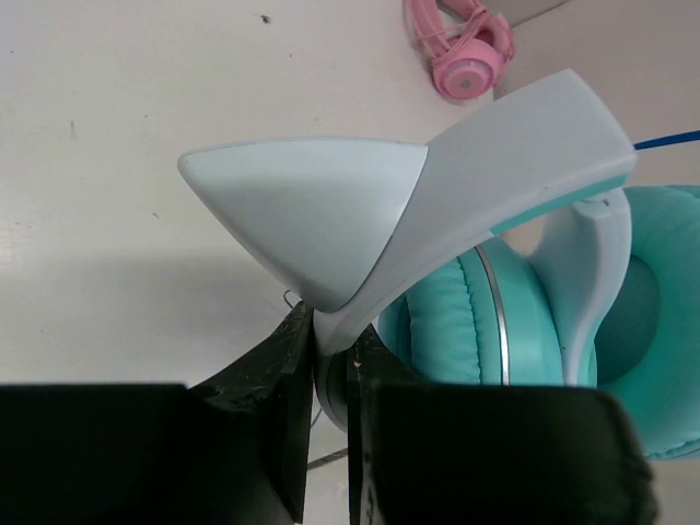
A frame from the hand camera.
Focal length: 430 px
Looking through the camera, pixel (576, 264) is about 0.097 meters away.
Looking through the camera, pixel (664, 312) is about 0.106 meters away.
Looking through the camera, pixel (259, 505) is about 0.069 meters away.
